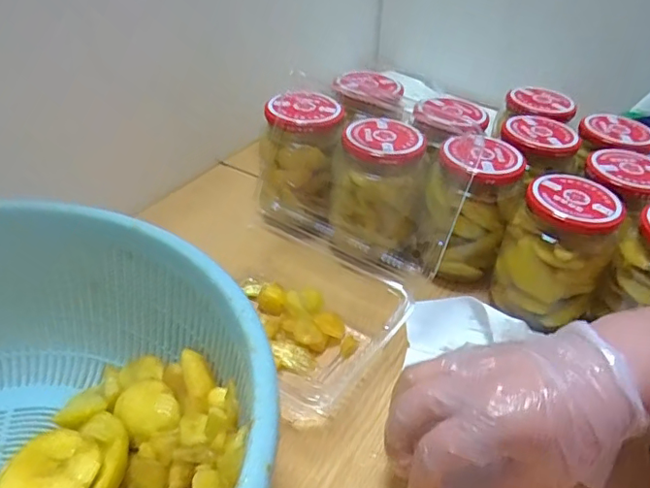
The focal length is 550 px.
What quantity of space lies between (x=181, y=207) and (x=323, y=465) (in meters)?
0.345

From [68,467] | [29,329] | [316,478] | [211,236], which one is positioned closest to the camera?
[68,467]

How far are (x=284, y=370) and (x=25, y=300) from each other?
181 mm

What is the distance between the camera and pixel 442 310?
468 millimetres

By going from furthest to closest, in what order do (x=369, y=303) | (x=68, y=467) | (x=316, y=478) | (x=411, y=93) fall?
(x=411, y=93) > (x=369, y=303) > (x=316, y=478) > (x=68, y=467)

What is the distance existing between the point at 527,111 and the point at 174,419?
0.432m

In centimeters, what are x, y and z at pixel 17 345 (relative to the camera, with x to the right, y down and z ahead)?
(-21.0, 7.0, 39.0)

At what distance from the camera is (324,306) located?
458mm

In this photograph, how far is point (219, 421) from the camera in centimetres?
28.4

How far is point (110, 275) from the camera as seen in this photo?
0.362 meters

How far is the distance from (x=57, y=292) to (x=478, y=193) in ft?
1.043

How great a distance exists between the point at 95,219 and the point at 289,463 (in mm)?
195

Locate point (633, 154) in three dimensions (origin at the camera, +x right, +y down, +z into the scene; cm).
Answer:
(27.2, -7.9, 47.0)

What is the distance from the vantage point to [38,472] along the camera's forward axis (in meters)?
0.289

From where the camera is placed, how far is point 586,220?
0.389 metres

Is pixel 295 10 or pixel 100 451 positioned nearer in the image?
pixel 100 451

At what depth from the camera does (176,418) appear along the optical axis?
0.317m

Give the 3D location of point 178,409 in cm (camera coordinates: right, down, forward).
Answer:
(-8.3, 9.5, 31.9)

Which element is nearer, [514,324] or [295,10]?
[514,324]

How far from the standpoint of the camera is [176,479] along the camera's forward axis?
28.7cm

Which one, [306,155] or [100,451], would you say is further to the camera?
[306,155]

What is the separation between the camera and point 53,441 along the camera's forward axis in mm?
303

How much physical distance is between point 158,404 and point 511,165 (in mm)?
317
